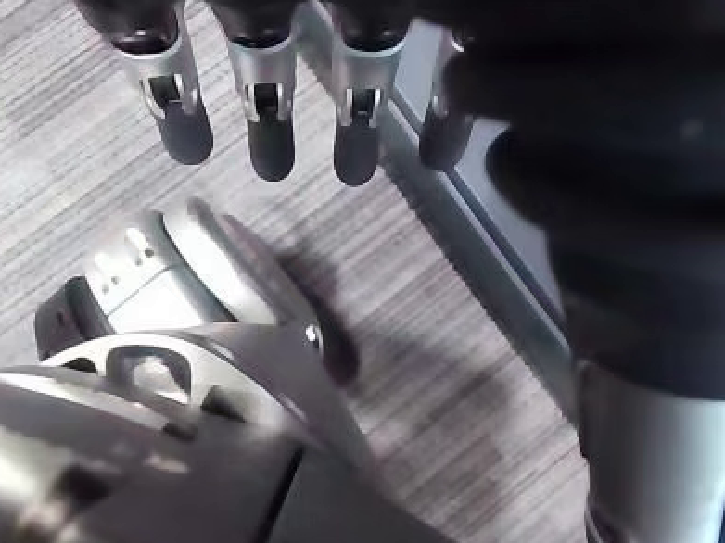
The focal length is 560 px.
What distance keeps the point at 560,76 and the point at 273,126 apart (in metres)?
0.13

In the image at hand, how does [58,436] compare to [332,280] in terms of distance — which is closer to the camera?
[58,436]

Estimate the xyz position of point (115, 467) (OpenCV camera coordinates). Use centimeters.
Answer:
(-4.9, 3.9, 10.7)

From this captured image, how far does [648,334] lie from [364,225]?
0.47 m

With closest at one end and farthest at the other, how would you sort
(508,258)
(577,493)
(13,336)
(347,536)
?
(347,536)
(508,258)
(13,336)
(577,493)

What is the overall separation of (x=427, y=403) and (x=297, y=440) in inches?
15.06

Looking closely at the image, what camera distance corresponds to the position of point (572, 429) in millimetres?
552

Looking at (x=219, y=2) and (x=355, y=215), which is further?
(x=355, y=215)

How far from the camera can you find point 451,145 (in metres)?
0.17

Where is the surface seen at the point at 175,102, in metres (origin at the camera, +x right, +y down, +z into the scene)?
(-0.050, -0.045, 0.151)

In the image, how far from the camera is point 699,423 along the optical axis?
0.08m

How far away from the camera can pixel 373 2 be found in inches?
3.90

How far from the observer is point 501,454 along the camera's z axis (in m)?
0.54

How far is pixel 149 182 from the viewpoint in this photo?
504 mm

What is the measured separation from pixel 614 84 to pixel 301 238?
1.548 ft

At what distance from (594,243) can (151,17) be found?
9.1cm

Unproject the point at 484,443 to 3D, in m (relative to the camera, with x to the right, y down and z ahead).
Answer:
(0.116, 0.165, 0.535)

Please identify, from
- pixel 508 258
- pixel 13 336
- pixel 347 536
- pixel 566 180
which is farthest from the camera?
pixel 13 336

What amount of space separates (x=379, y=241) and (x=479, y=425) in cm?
19.9

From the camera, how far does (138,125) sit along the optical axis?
0.51m

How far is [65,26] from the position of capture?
50.2 centimetres

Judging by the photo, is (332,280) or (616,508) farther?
(332,280)

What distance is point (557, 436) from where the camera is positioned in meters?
0.55
